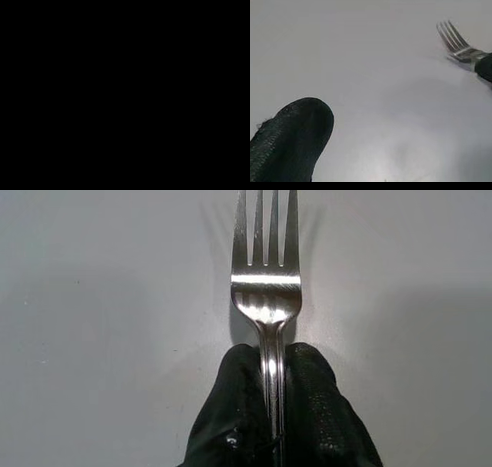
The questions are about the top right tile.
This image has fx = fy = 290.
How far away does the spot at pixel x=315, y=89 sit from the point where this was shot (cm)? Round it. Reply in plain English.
In camera coordinates, the spot at pixel x=315, y=89 has a depth of 32 cm.
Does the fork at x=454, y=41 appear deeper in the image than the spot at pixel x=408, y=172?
yes
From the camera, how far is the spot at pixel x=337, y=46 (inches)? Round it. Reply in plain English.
From the lens, the spot at pixel x=337, y=46 is about 16 in away.
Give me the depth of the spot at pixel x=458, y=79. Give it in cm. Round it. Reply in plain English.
Measured from the camera, the spot at pixel x=458, y=79 is 29 cm away.
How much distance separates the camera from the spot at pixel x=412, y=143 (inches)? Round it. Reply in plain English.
The depth of the spot at pixel x=412, y=143 is 9 in.
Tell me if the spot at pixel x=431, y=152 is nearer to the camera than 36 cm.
yes
